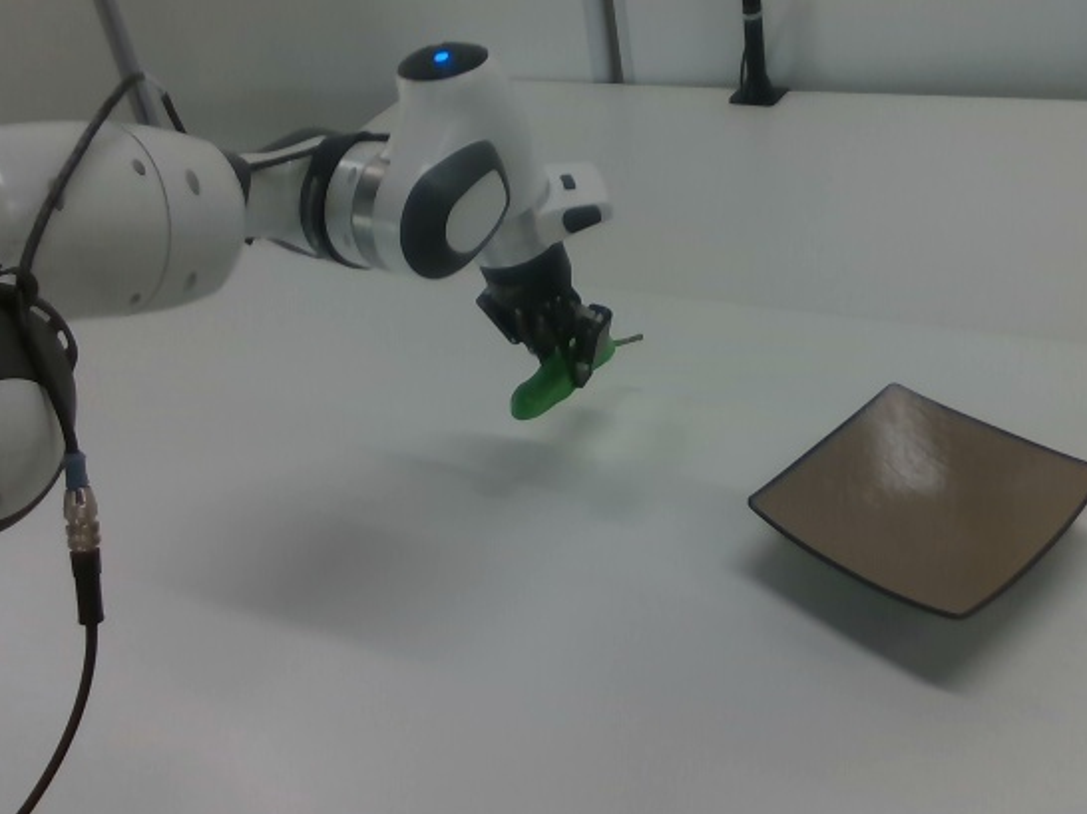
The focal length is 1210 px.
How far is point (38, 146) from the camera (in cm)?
61.0
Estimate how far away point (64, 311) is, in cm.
62.5
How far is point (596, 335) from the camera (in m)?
1.039
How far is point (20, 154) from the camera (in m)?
0.600
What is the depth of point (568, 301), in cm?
104.4
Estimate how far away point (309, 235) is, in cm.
90.2
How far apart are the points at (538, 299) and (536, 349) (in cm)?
10.1
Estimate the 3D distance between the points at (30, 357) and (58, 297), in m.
0.068
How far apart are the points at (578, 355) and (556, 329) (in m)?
0.039
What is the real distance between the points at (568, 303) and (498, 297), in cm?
6.1
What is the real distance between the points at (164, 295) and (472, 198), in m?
0.262
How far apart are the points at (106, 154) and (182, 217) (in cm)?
5.0
